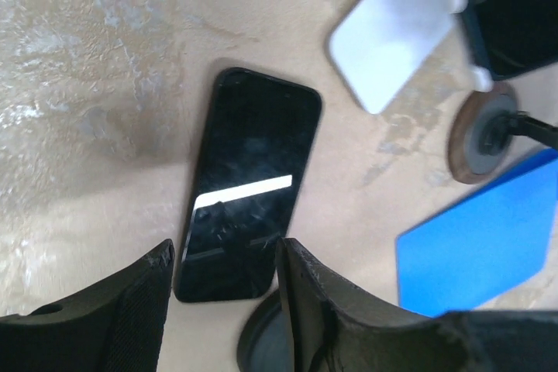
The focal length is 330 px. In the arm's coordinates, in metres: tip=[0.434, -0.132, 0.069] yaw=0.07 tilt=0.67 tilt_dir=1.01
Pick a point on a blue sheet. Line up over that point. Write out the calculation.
Blue sheet: at (471, 252)
Spot straight below the gripper: (197, 207)
Offset right in the image: about 0.295 m
Offset up in the image: about -0.097 m
Image right, in the arm's axes = (cos(yaw), sin(yaw)) = (cos(0.07), sin(0.07)) = (0.998, 0.070)
Image up, in the arm's axes = (-sin(yaw), cos(yaw)) = (-0.070, 0.998)
Move = offset right * image right + offset up * image up = 0.295 * (0.998, 0.070) + (-0.097) * (-0.070, 0.998) = (0.301, -0.076) m
Target = tip + move = (0.434, -0.132) + (0.301, -0.076) = (0.735, -0.208) m
Length of the move = sqrt(0.301^2 + (-0.076)^2) = 0.310 m
Lined up before moving (within 0.02 m)? 0.310 >= 0.02, so no
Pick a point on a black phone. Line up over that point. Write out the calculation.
Black phone: at (264, 111)
Spot straight below the gripper: (197, 207)
Offset right in the image: about 0.041 m
Offset up in the image: about 0.053 m
Image right, in the arm's axes = (cos(yaw), sin(yaw)) = (cos(0.07), sin(0.07)) = (0.998, 0.070)
Image up, in the arm's axes = (-sin(yaw), cos(yaw)) = (-0.070, 0.998)
Move = offset right * image right + offset up * image up = 0.041 * (0.998, 0.070) + 0.053 * (-0.070, 0.998) = (0.037, 0.056) m
Target = tip + move = (0.434, -0.132) + (0.037, 0.056) = (0.471, -0.076) m
Length of the move = sqrt(0.037^2 + 0.056^2) = 0.067 m
Lined up before moving (within 0.02 m)? 0.067 >= 0.02, so no
